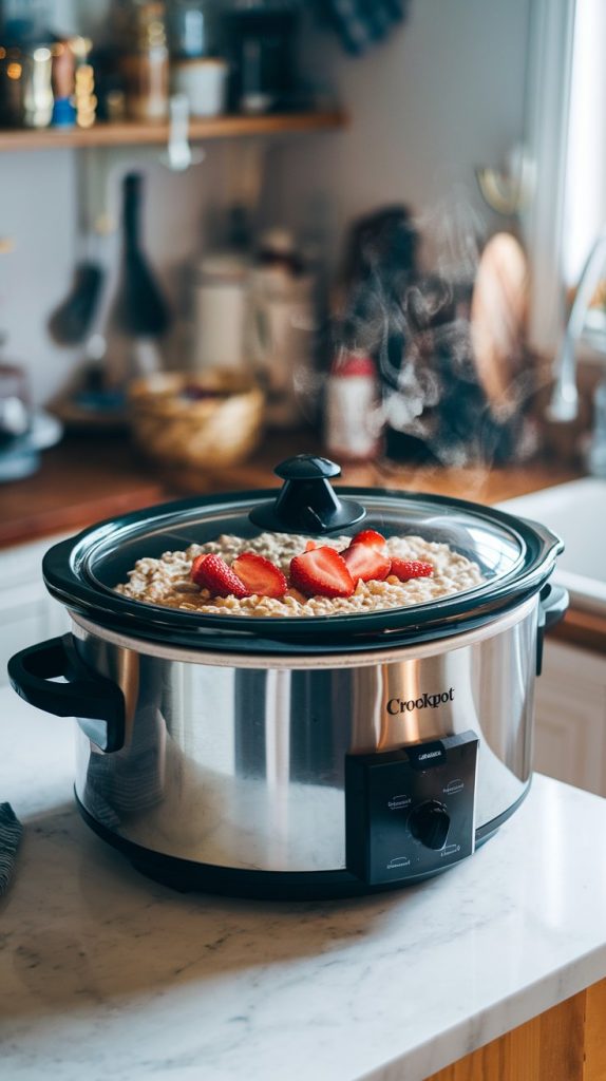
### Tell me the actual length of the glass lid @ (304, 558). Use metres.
I'd guess 0.37 metres.

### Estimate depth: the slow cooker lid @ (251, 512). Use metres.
I'd say 1.48 metres.

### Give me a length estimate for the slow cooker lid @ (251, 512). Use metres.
That's around 0.37 metres.

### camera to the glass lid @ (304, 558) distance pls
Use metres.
1.43 metres, roughly.

